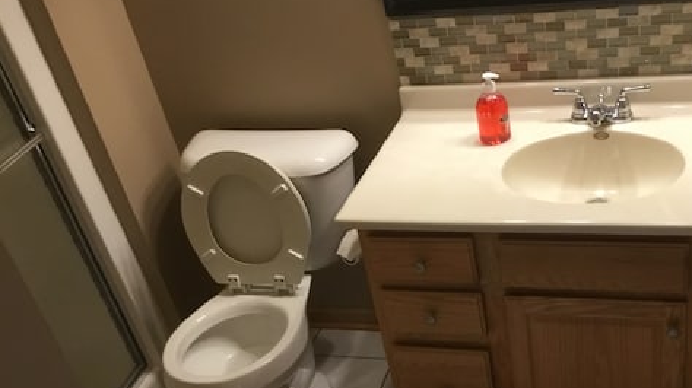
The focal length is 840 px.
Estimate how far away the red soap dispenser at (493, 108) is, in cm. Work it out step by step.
Opposite edges: (488, 71), (496, 146)
Real span ≈ 16.4 cm
Span in the image = √((496 - 488)² + (146 - 71)²) = 75 px
Depth = focal length · real span / span in the image = 840 · 16.4 / 75 = 183.7 cm
